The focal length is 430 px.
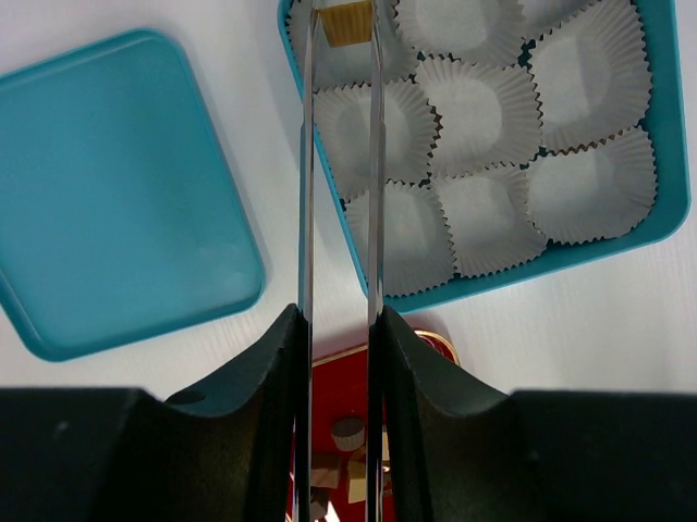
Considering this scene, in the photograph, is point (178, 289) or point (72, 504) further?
point (178, 289)

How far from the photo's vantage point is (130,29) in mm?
255

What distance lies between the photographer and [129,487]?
33mm

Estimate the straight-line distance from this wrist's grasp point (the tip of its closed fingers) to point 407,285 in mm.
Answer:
131

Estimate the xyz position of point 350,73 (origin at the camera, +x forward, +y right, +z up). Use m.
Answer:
(0.243, 0.000, 0.109)

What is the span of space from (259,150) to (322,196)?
1.96 inches

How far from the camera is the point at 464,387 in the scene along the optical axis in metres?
0.08

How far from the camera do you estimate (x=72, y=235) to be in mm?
291

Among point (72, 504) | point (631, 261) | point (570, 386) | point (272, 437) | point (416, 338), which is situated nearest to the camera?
point (72, 504)

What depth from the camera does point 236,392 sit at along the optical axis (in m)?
0.08

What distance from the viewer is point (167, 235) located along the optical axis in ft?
0.95

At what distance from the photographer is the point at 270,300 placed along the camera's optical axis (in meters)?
0.30

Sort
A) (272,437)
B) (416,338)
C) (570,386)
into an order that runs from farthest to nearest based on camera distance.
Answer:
(570,386)
(416,338)
(272,437)

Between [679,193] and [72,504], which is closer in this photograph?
[72,504]

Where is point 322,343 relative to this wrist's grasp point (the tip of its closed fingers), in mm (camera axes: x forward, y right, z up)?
(164, -16, -40)

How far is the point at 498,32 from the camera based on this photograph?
0.24m

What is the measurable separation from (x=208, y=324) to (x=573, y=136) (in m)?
0.27

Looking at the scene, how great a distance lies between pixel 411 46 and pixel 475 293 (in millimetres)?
142

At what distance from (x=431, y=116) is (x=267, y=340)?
0.18 metres

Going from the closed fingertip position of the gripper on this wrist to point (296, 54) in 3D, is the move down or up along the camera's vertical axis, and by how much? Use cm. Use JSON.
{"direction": "up", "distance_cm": 13.3}

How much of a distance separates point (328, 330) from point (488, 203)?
140 mm

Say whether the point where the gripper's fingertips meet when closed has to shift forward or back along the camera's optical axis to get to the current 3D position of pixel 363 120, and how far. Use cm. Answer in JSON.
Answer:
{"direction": "forward", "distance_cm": 10.3}

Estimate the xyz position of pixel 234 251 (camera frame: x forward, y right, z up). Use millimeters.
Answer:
(292, -78, 8)

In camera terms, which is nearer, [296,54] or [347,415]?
[296,54]

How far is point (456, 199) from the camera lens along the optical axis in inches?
10.65

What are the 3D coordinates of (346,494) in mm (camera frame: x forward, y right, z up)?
(349, -2, -190)

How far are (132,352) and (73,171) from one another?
0.442 feet
